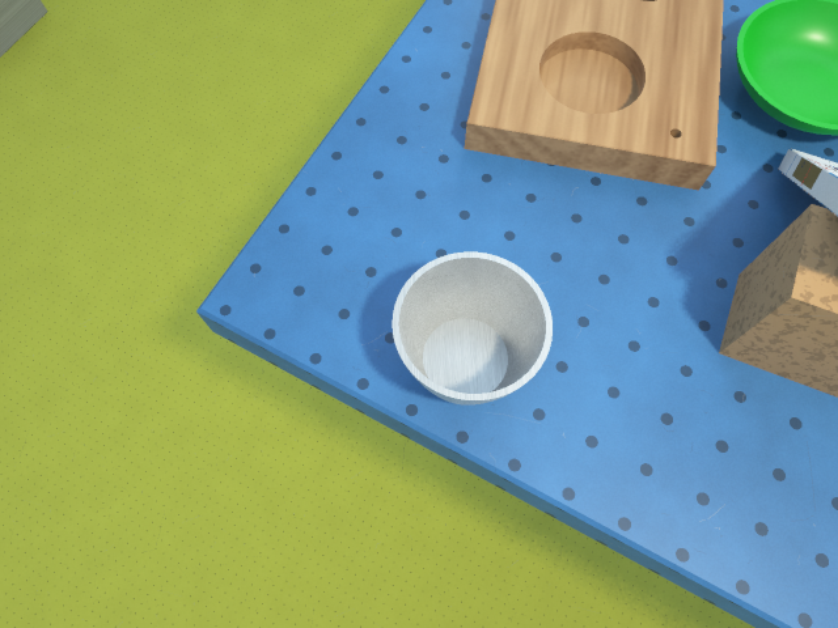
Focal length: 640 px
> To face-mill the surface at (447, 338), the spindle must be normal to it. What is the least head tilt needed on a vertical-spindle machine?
Approx. 0 deg.
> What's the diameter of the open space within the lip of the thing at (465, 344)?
Approx. 2 inches.
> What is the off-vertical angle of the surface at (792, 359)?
Approx. 0 deg.
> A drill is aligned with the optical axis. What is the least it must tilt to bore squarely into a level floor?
Approx. 23 deg.
